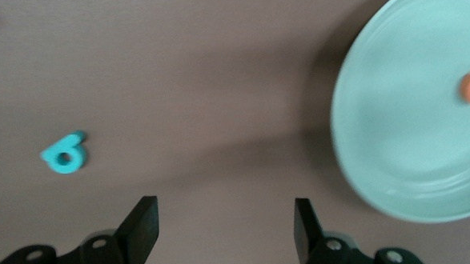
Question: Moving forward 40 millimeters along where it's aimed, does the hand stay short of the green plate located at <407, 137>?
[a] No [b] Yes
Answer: [b] Yes

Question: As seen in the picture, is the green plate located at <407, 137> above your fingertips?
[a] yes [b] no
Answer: [a] yes

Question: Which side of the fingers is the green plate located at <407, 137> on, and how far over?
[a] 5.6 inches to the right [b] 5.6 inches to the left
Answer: [a] 5.6 inches to the right

